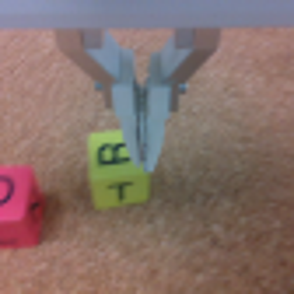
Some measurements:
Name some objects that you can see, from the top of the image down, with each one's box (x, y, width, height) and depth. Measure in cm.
1. yellow-green letter cube: [88, 130, 62, 80], 21.3 cm
2. pink letter cube: [0, 168, 46, 80], 19.9 cm

